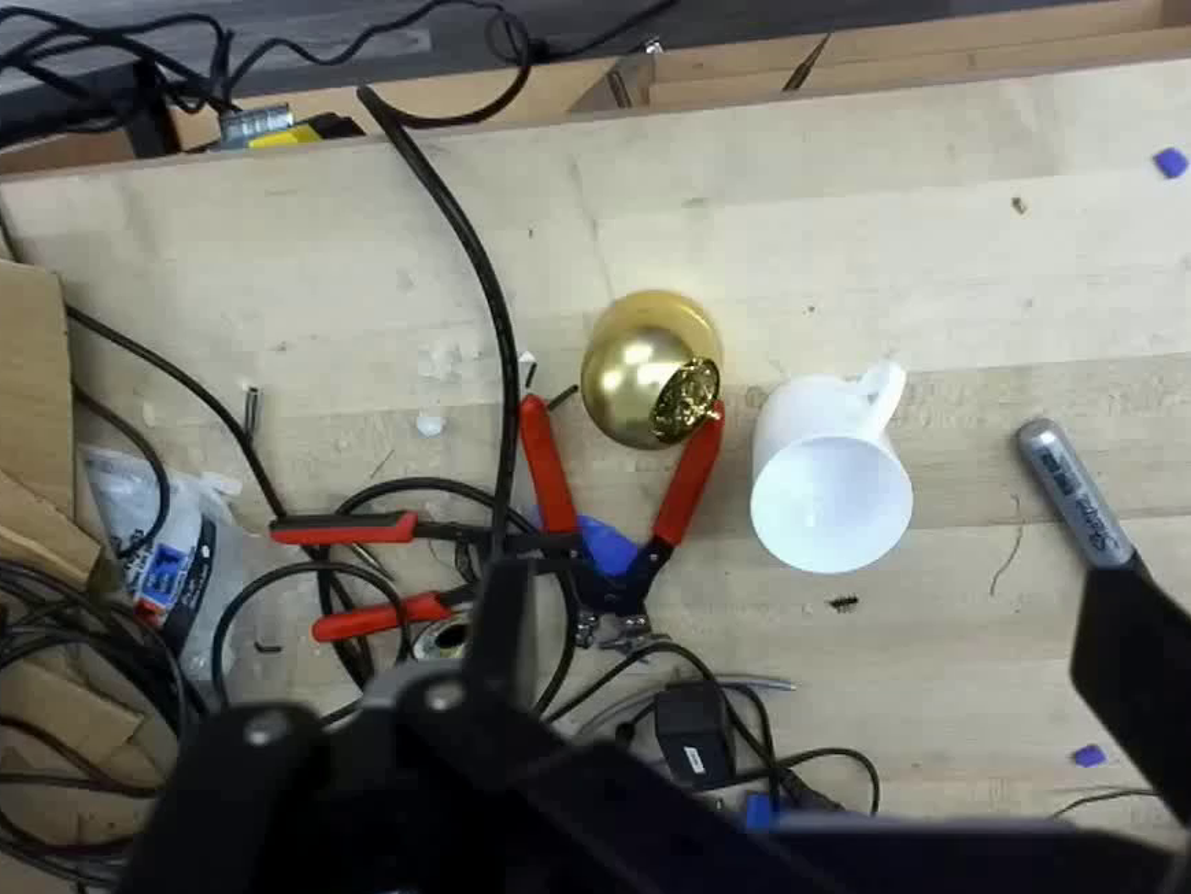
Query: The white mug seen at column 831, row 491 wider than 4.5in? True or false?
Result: False
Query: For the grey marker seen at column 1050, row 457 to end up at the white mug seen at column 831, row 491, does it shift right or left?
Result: left
